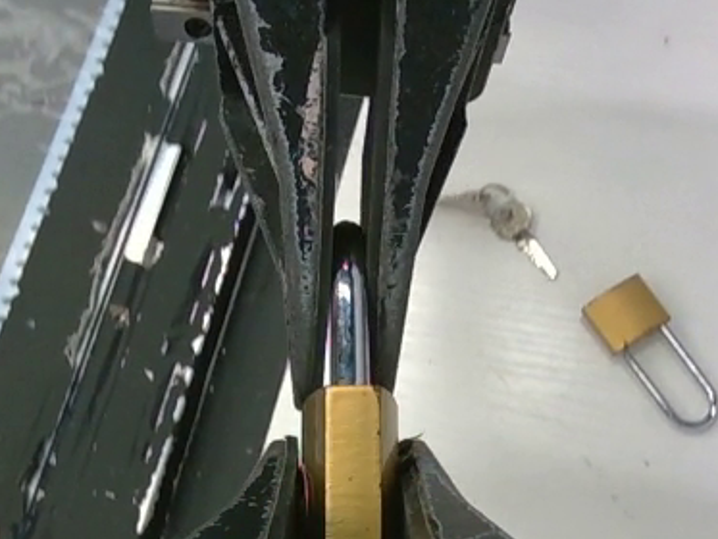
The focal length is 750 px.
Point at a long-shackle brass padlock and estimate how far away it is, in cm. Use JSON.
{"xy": [349, 538], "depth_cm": 11.0}
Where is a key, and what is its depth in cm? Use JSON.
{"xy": [511, 220], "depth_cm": 36.5}
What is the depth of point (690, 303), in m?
0.342
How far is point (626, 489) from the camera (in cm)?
32.5
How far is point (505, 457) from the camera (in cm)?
33.8
